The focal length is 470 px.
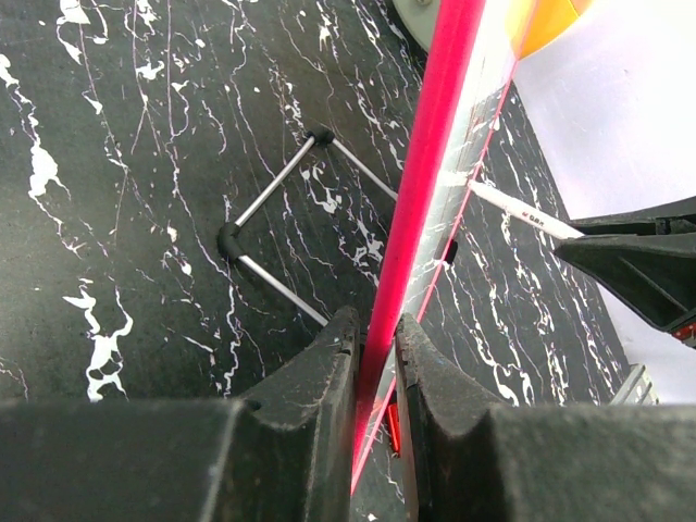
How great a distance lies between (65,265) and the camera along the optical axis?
0.775 ft

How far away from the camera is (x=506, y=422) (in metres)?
0.032

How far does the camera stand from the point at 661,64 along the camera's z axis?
0.654m

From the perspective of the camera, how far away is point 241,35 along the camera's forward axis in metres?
0.373

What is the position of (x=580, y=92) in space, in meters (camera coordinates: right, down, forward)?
(0.377, -0.273, 0.734)

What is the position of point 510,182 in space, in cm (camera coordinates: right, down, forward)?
(22.4, -10.8, 63.2)

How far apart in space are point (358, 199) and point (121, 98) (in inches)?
7.40

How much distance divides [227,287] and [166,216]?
5.4 cm

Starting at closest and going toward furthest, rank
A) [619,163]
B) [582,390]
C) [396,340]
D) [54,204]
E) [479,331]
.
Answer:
1. [396,340]
2. [54,204]
3. [479,331]
4. [582,390]
5. [619,163]

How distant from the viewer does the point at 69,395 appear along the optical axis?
219 mm

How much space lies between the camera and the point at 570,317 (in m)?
0.619

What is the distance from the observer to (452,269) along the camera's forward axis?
46.6 centimetres

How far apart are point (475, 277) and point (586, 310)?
0.288 metres

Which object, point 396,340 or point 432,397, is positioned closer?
point 432,397

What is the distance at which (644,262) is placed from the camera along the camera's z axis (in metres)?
0.255

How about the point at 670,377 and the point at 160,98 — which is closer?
the point at 160,98

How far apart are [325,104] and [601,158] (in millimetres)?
530

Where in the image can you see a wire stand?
[280, 177]
